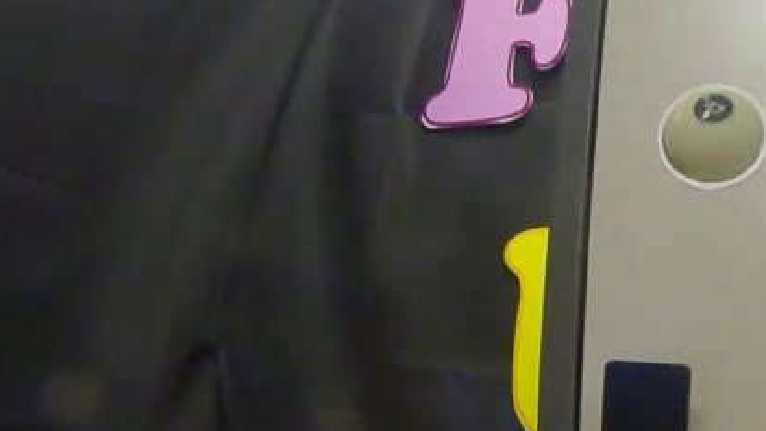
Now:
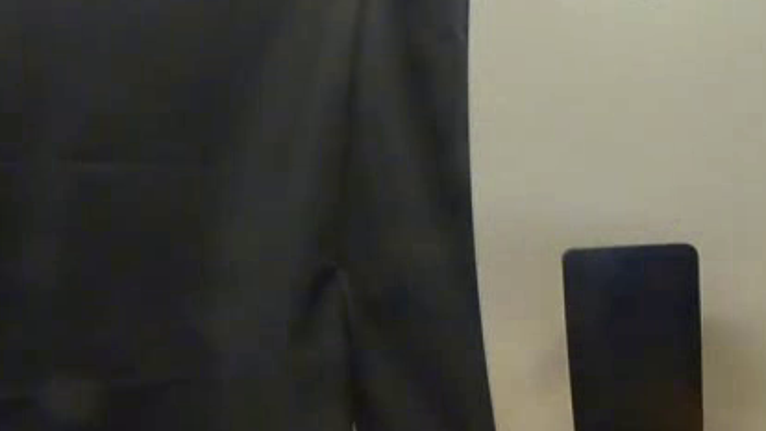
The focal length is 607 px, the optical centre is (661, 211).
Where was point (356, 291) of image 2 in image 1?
[234, 370]
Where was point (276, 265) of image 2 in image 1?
[155, 325]
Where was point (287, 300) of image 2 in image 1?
[161, 366]
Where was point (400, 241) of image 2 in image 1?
[288, 324]
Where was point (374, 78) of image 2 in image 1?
[293, 143]
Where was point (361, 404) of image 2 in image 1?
out of view
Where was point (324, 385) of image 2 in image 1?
out of view
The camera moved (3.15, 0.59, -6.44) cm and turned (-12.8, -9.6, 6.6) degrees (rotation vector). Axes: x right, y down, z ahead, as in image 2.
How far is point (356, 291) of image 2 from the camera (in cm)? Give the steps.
Match in image 1: (234, 370)
Lens distortion: too large to triangulate
Depth by eye ~ 90.3 cm
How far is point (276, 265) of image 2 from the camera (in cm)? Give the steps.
Match in image 1: (155, 325)
Lens distortion: too large to triangulate
Depth by eye ~ 80.7 cm
